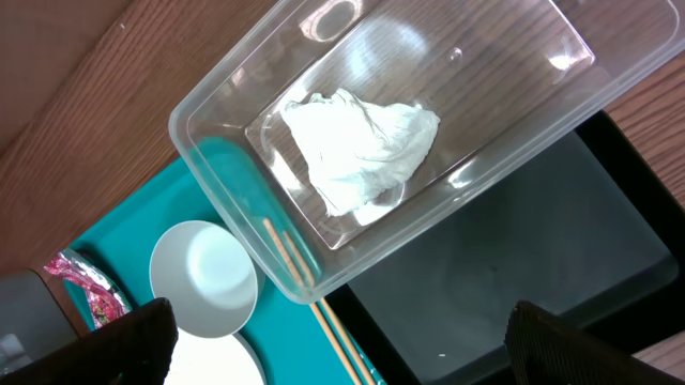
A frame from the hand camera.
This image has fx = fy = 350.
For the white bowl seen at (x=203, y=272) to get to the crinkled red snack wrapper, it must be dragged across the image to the left.
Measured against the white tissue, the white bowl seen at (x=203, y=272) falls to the left in the image.
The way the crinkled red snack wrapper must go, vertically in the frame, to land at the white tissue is up.
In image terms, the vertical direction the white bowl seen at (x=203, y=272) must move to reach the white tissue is up.
